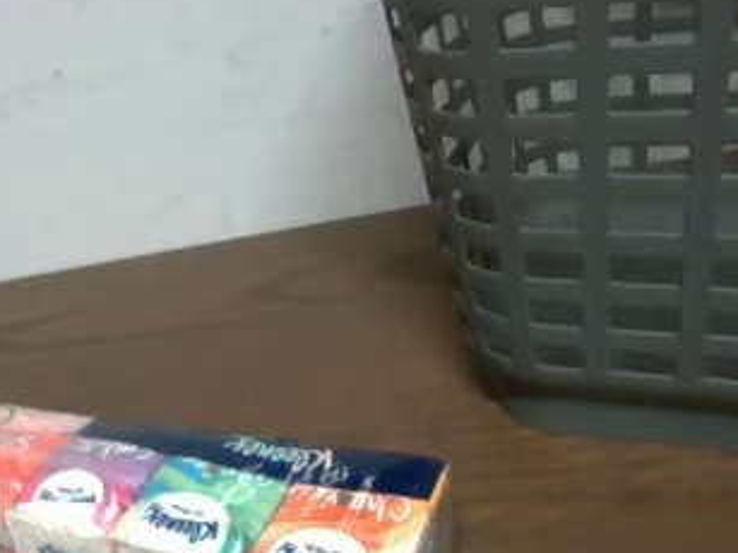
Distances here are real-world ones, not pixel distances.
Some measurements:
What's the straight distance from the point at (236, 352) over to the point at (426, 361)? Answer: roughly 4.7 inches
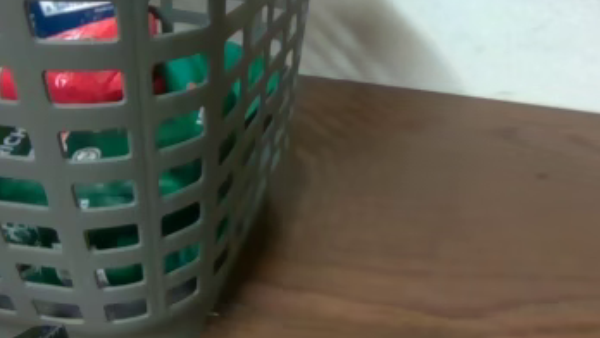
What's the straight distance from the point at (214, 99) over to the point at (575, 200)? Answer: roughly 13.1 inches
